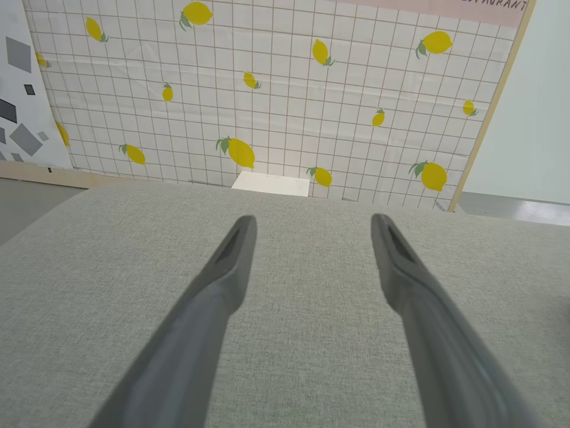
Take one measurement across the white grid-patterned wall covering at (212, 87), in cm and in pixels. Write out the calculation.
True span: about 119.9 cm
Endpoints: (42, 69), (485, 116)
Apparent span = sqrt((485 - 42)^2 + (116 - 69)^2) = 445 px
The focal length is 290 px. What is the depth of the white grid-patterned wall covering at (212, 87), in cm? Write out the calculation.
Distance from the camera = focal length * true span / apparent span = 290 * 119.9 / 445 = 78.1 cm
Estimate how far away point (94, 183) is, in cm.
94.2
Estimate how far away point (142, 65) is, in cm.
75.6
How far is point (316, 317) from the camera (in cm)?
22.4
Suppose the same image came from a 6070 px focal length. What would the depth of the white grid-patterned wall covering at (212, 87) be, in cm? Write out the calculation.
Distance from the camera = focal length * true span / apparent span = 6070 * 119.9 / 445 = 1635.5 cm
